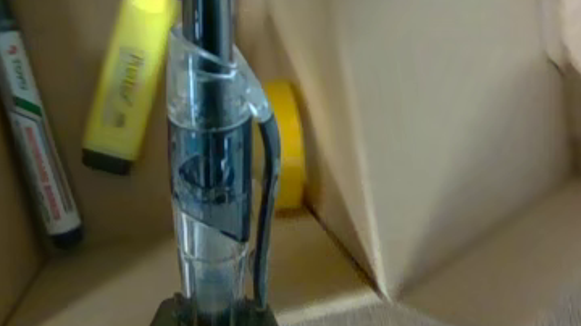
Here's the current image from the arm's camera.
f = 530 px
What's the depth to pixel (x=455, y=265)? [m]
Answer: 0.190 meters
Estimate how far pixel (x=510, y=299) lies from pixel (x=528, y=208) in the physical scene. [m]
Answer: 0.066 meters
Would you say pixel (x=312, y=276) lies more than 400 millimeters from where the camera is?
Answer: no
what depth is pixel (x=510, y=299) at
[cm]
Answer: 16.9 centimeters
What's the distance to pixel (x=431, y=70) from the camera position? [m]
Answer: 0.182 meters
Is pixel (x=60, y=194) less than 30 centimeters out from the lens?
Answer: yes
